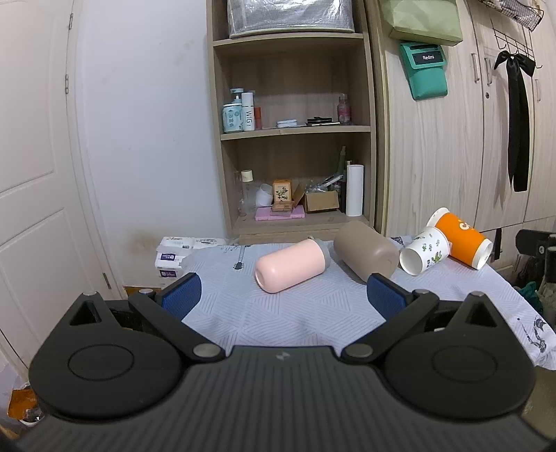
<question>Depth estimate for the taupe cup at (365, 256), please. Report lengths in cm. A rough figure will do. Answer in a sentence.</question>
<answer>In this image, the depth of the taupe cup at (365, 256) is roughly 39 cm.</answer>
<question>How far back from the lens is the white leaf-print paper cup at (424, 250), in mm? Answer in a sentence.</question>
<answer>The estimated depth of the white leaf-print paper cup at (424, 250) from the camera is 393 mm.</answer>
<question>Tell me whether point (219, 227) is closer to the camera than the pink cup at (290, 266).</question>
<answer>no</answer>
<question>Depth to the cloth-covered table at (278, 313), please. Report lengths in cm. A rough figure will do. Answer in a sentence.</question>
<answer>In camera coordinates, the cloth-covered table at (278, 313) has a depth of 36 cm.</answer>
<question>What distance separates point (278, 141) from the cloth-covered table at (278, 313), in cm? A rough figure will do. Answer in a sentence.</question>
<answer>Going straight from point (278, 141) to the cloth-covered table at (278, 313) covers 81 cm.</answer>
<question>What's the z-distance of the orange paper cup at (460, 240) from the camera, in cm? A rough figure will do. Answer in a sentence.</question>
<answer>Seen from the camera, the orange paper cup at (460, 240) lies at a depth of 41 cm.</answer>
